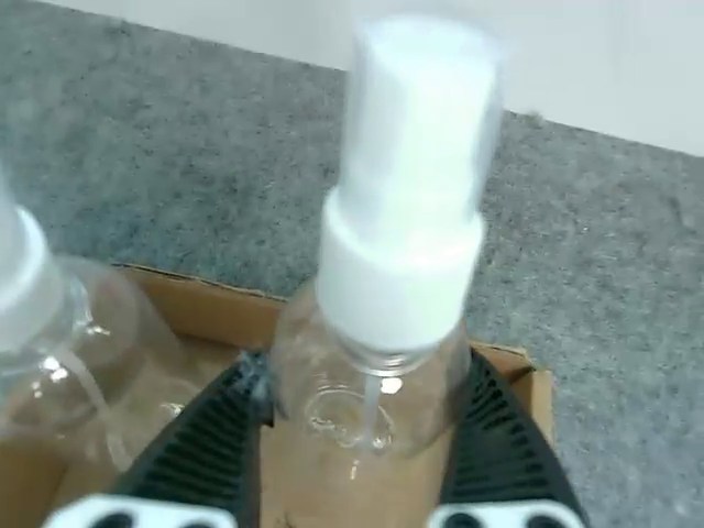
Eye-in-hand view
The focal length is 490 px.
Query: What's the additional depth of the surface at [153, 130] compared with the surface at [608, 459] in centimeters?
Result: 6.5 centimetres
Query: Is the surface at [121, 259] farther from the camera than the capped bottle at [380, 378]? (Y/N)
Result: Y
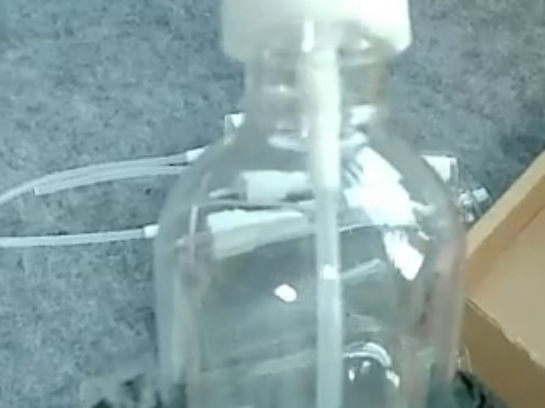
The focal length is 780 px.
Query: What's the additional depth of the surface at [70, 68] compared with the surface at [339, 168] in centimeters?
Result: 20.6 centimetres
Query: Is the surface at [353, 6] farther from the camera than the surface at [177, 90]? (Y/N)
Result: N
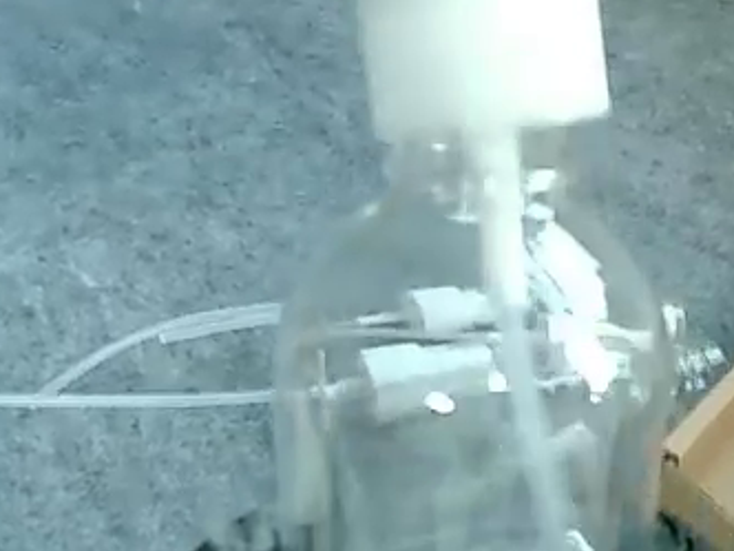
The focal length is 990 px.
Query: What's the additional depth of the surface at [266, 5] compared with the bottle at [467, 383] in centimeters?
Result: 27.7 centimetres
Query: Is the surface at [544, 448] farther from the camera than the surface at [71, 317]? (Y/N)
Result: N
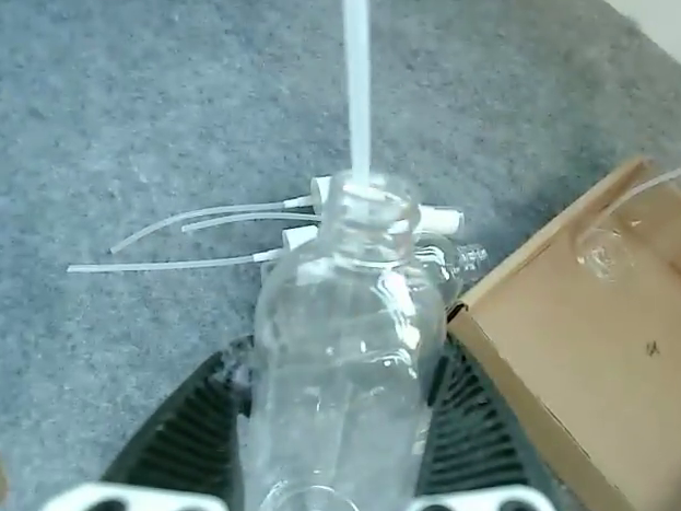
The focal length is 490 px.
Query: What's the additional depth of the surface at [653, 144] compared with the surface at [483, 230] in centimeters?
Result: 5.0 centimetres
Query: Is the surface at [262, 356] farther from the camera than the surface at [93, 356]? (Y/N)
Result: N
